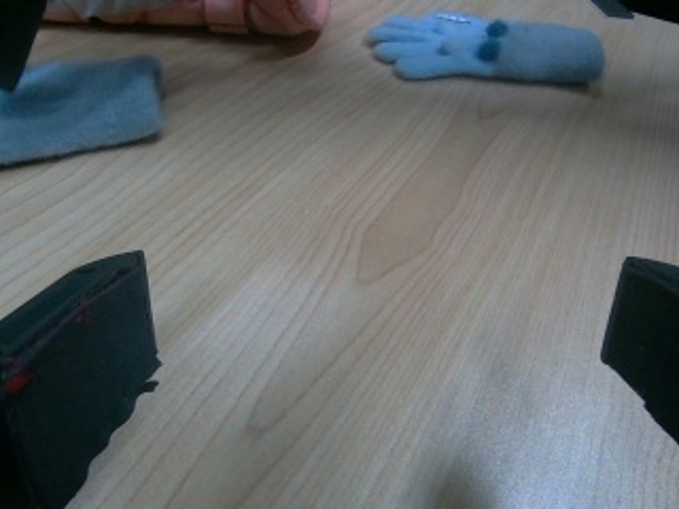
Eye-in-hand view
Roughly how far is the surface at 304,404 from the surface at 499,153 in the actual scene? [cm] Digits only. 15.0
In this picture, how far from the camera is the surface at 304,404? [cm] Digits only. 12.1
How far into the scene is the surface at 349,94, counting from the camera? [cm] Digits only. 23.5
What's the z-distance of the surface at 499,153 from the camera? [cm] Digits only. 21.2
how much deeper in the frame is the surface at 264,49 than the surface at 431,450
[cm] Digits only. 14.5
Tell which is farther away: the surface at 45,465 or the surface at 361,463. surface at 361,463
